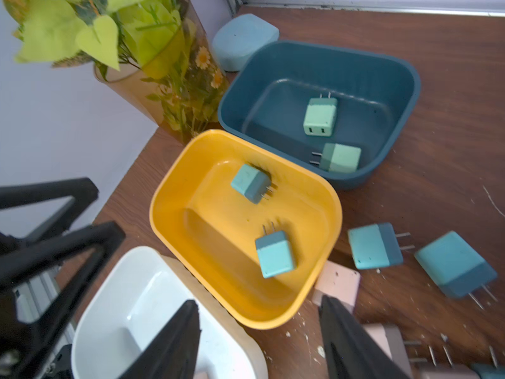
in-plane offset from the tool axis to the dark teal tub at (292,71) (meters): 0.064 to the right, 0.096 up
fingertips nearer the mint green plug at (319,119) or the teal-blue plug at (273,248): teal-blue plug
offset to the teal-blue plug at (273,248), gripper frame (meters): 0.024 to the right, 0.087 down, 0.142 forward
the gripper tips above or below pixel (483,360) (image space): above
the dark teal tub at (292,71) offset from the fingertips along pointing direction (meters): 0.340
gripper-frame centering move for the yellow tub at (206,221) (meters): 0.077 to the left, 0.109 down
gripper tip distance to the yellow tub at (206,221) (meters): 0.262
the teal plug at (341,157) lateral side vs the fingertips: right
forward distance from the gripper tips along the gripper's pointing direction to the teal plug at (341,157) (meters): 0.209
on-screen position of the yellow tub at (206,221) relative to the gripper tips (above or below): above
